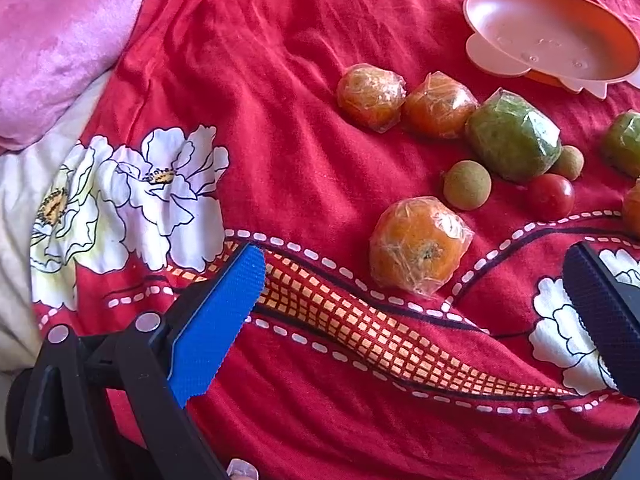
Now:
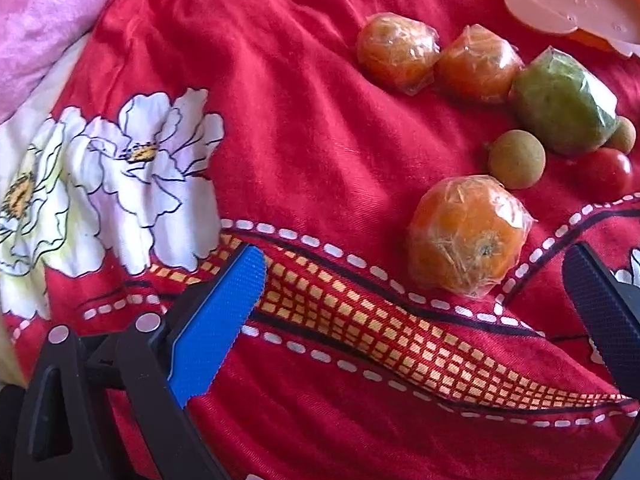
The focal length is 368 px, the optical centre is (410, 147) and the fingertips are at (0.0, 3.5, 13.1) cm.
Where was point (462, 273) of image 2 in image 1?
[407, 272]
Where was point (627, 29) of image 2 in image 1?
[588, 65]
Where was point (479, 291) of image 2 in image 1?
[424, 289]
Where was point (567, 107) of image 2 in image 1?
[511, 140]
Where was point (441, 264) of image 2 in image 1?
[391, 265]
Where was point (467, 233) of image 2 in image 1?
[410, 241]
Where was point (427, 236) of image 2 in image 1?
[381, 243]
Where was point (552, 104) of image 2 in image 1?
[498, 138]
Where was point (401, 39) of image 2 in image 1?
[371, 87]
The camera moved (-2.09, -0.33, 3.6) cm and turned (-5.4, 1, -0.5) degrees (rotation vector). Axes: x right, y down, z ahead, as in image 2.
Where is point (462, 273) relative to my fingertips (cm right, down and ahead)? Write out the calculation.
In image 1: (407, 272)
Lens distortion: small
With the camera's turn undone = (407, 272) rotated by (5.4, -1, 0.5) degrees = (400, 234)
Disparity in x = 400 − 462 = -62 px
Pixels from centre = 400 − 410 = -10 px
Depth = (focal length × move right − pixels from centre × move ahead) ÷ disparity = (368 × (-2.09) − (-10) × 3.6) ÷ (-62) = (-769.12 − (-36)) ÷ (-62) = -733.12 ÷ (-62) = 11.8 cm
Right of the camera ≈ 1.7 cm
Down from the camera ≈ 4.3 cm
From the fingertips = (right, down, depth) − fingertips = (1.7, 4.3, 11.8) − (0.0, 3.5, 13.1) = (1.7, 0.8, -1.3) cm
Is that point where the fingertips would close? yes
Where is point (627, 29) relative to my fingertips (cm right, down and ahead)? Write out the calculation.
In image 1: (588, 65)
Lens distortion: too large to triangulate
Depth ≈ 23.5 cm
Right of the camera ≈ 16.5 cm
Down from the camera ≈ -8.9 cm
From the fingertips = (right, down, depth) − fingertips = (16.5, -8.9, 23.5) − (0.0, 3.5, 13.1) = (16.5, -12.4, 10.4) cm
Is that point where the fingertips would close? no
